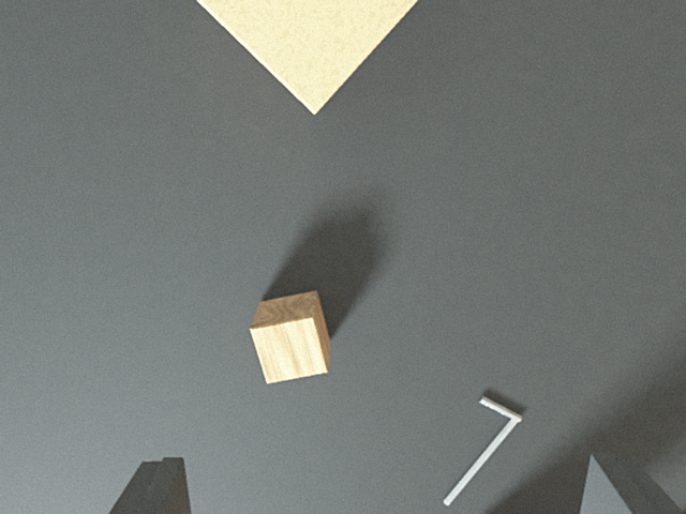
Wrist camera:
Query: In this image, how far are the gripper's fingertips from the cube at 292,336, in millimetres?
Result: 104 millimetres from the fingertips.
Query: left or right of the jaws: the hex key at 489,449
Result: Going by the photo, right.
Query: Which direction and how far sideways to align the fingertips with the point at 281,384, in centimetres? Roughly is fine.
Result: Roughly 4 centimetres to the left for the point at 281,384.
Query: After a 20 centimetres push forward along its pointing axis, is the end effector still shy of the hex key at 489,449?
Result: no
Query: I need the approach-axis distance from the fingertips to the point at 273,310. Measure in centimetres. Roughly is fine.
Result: The point at 273,310 is 11 centimetres ahead.
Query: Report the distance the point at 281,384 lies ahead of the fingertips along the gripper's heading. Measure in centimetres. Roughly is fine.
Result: 13 centimetres.
